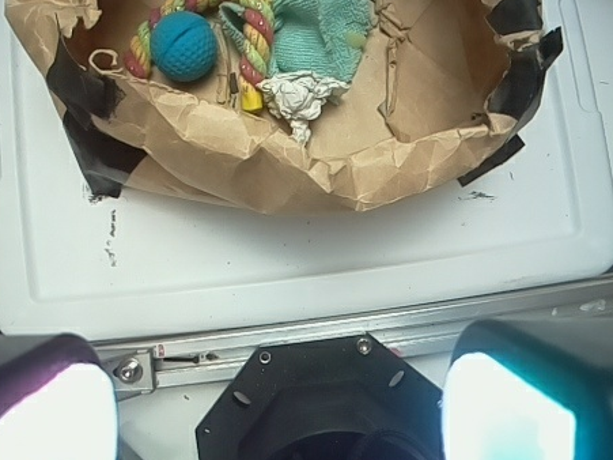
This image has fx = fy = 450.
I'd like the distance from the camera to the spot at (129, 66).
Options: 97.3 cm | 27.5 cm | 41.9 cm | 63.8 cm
27.5 cm
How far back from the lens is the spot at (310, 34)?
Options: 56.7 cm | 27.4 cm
27.4 cm
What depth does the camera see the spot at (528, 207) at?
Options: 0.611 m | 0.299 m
0.299 m
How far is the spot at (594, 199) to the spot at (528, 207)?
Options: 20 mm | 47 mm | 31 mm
47 mm
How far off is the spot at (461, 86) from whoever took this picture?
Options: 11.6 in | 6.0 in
11.6 in
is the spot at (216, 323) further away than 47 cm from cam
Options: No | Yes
No
